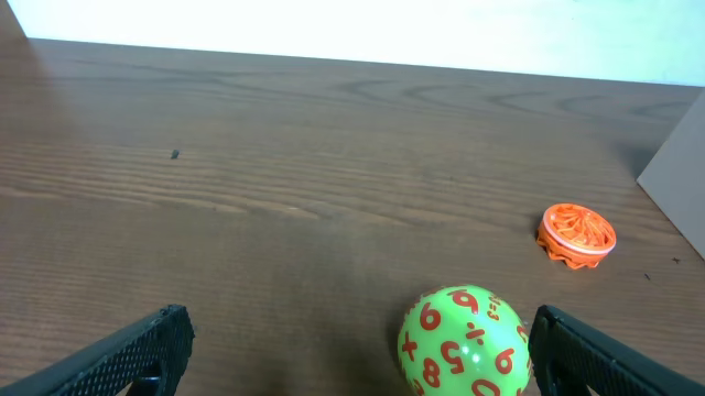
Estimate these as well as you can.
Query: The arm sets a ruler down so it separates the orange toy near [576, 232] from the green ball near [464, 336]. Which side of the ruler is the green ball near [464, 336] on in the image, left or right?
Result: left
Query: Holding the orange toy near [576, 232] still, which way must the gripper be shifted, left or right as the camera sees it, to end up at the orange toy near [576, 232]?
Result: right
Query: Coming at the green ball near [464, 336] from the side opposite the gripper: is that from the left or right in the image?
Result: right
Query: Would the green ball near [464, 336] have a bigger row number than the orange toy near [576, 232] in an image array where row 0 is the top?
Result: yes
